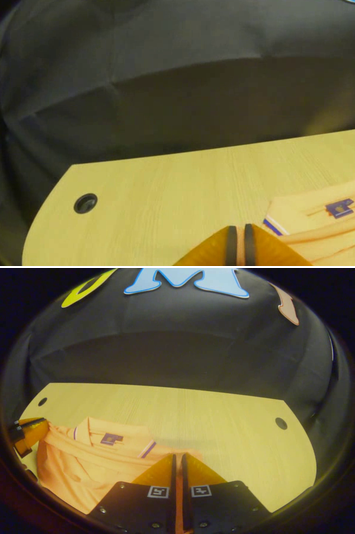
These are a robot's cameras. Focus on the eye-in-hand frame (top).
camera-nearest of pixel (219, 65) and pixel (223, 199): Pixel (223, 199)
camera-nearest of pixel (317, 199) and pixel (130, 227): Pixel (317, 199)
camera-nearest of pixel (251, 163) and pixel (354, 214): Pixel (354, 214)
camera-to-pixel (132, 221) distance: 9 inches
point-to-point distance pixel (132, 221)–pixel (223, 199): 5 inches
